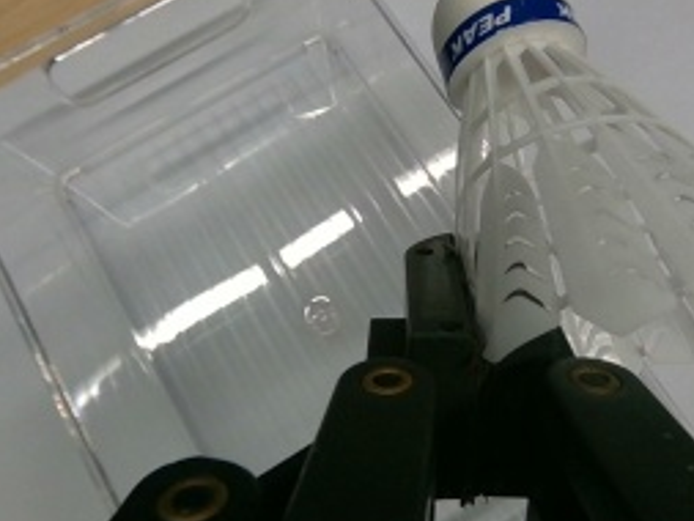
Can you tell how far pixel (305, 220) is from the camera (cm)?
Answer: 27.6 centimetres, roughly.
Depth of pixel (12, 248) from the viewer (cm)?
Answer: The camera is 28.6 centimetres from pixel (12, 248).
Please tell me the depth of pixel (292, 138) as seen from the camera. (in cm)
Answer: The camera is 28.6 centimetres from pixel (292, 138).
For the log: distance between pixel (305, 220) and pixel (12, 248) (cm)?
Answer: About 13.5 centimetres, straight-line.
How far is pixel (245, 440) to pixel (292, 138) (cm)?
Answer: Straight line: 13.8 centimetres.
